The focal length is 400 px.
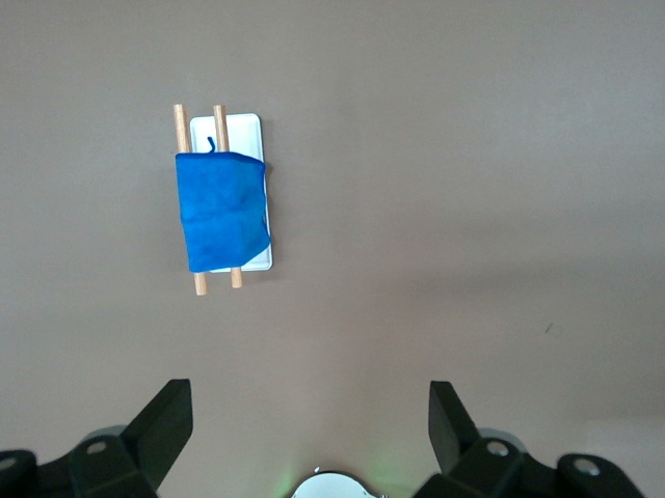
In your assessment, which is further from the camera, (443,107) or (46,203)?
(46,203)

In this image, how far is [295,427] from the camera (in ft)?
2.32

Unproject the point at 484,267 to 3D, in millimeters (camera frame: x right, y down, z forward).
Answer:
(238, 22, 644)

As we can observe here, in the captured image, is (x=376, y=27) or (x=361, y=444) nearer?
(x=376, y=27)

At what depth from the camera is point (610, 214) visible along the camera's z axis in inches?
24.47

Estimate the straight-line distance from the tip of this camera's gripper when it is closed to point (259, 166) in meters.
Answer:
0.48

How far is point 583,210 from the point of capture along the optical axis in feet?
2.04

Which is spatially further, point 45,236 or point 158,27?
point 45,236

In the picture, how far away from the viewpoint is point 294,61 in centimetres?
59.6

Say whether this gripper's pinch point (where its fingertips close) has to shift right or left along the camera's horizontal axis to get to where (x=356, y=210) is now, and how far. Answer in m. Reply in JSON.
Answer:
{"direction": "right", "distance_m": 0.044}

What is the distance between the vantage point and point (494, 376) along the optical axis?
677 mm

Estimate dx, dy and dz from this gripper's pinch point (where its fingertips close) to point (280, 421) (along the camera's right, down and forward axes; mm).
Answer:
(-88, 234, 541)

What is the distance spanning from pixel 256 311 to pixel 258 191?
0.21m

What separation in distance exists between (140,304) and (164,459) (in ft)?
2.00

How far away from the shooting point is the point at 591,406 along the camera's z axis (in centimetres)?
68.1

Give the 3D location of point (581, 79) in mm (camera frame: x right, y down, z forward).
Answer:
(362, -257, 587)

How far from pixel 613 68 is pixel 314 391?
683 millimetres

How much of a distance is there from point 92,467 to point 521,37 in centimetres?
68.9

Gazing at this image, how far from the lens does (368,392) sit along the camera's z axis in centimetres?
69.0

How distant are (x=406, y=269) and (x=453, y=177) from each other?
0.16 metres

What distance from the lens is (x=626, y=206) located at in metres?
0.62

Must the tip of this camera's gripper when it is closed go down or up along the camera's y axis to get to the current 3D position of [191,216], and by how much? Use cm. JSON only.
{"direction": "up", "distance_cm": 10.9}

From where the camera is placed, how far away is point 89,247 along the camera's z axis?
0.66 metres

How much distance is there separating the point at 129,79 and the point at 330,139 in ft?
1.05

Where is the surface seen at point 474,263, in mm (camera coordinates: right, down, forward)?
(221, 15, 643)
